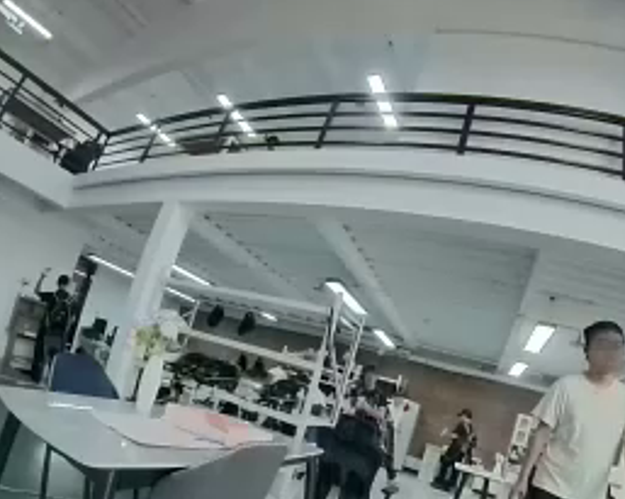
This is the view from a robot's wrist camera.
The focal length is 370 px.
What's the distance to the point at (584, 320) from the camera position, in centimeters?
~355.1 centimeters
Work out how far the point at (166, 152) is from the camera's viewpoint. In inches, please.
~204.4 inches
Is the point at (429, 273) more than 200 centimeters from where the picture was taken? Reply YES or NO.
YES
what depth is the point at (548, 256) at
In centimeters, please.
~264.1 centimeters
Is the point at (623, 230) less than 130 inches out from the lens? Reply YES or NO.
YES
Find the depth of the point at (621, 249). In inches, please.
~76.5 inches
